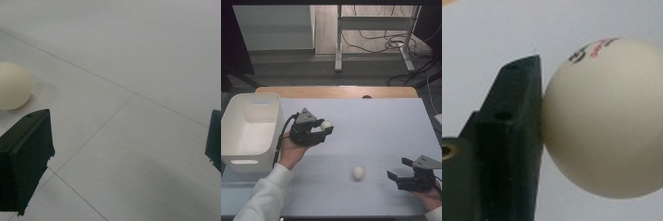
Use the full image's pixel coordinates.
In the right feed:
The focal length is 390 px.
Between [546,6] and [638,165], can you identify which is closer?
[638,165]

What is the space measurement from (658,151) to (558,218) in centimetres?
15.7

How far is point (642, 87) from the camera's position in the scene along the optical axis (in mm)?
97

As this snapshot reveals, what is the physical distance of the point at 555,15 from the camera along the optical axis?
0.379 meters

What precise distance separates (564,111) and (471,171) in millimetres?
34

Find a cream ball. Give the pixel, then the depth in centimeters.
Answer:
(620, 116), 9.5 centimeters

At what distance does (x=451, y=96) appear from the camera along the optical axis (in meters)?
0.308

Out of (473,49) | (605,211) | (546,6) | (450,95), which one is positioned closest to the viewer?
(605,211)

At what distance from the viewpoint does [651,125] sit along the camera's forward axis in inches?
3.77

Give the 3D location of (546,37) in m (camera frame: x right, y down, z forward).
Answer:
(-0.005, -0.065, 0.357)

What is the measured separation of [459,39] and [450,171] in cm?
29.6

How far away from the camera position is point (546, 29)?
0.363 metres

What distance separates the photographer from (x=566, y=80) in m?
0.105

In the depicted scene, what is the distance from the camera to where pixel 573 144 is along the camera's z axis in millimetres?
100

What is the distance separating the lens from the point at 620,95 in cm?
9.7

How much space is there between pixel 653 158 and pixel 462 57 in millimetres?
266

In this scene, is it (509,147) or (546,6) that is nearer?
(509,147)

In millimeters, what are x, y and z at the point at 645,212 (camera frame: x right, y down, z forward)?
(60, 65, 244)
